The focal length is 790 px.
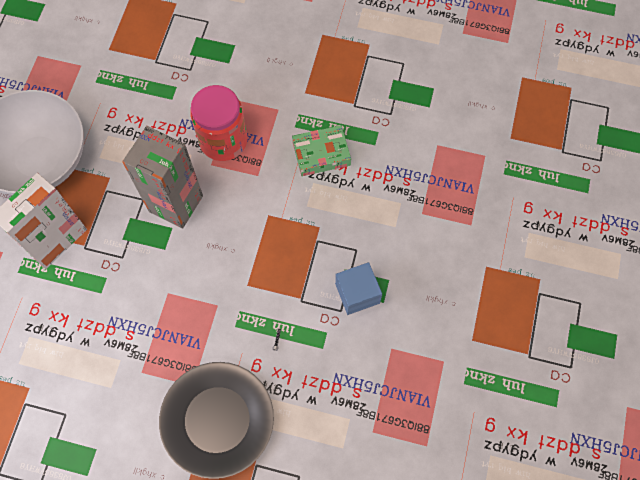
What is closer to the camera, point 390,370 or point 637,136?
point 390,370

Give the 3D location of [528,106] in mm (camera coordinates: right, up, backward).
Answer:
(377, 242, -1427)

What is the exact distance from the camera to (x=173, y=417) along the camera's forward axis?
1223 mm

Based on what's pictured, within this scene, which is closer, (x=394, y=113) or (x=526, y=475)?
(x=526, y=475)

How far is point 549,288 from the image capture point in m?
1.306

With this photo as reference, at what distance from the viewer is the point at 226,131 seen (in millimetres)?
1293

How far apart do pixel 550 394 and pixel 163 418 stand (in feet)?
1.993

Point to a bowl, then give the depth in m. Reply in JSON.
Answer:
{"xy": [37, 139], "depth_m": 1.401}

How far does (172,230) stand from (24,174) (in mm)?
284

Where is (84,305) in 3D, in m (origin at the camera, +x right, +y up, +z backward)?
(-0.388, -0.108, -1.298)

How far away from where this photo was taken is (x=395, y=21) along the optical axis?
4.894ft

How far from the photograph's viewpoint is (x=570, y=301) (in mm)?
1298

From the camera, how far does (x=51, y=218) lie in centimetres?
123.0

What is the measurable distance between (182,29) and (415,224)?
0.579 m

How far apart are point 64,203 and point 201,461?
452mm

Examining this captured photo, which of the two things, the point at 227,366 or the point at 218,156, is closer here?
the point at 227,366

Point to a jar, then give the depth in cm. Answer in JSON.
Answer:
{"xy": [219, 122], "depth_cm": 127.7}

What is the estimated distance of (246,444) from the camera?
1210 mm

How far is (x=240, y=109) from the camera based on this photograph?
1.305m
